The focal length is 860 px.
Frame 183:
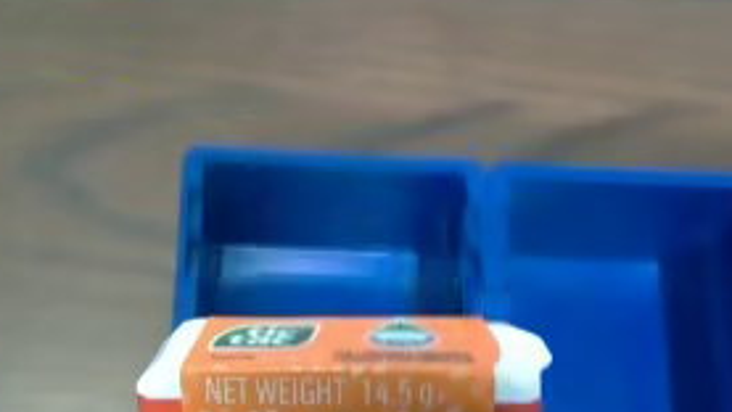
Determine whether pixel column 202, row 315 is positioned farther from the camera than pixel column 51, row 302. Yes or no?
No.
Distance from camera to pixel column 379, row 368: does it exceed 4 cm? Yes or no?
Yes.
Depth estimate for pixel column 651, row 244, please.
34.1 cm.
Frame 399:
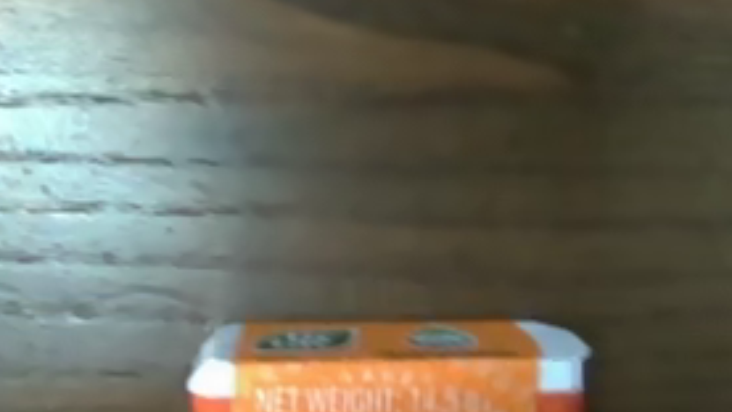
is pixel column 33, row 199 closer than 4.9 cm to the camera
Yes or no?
No.
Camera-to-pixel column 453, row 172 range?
9.8 cm.
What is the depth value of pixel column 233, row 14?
9.3 cm.
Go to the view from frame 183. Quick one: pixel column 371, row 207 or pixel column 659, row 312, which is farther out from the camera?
Pixel column 659, row 312.
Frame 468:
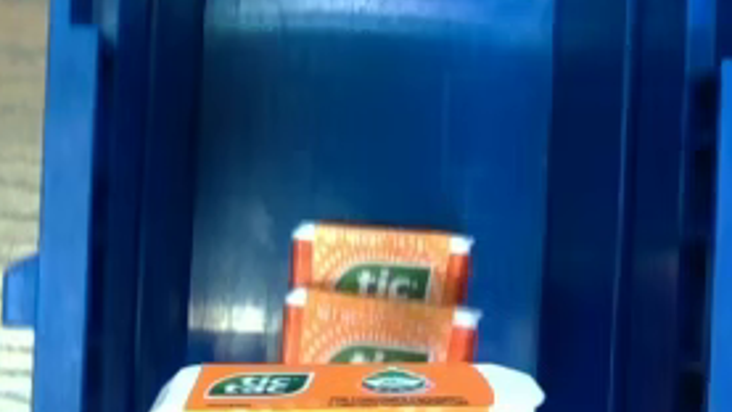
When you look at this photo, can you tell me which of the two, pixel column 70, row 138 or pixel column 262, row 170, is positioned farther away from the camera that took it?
Pixel column 262, row 170.
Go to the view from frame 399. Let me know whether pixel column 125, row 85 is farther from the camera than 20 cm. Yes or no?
No.
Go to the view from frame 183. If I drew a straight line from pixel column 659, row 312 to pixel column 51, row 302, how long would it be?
24.7 cm.
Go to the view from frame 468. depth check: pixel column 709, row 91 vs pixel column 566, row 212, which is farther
Pixel column 566, row 212.
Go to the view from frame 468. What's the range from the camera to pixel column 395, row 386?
7.8 cm.
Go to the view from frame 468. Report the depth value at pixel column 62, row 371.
11.0 cm.
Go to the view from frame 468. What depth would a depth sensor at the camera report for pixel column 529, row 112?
19.7 cm.
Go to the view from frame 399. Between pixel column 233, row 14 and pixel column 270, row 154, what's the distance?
1.6 cm.
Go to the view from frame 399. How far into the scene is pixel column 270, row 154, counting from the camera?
9.5 cm.
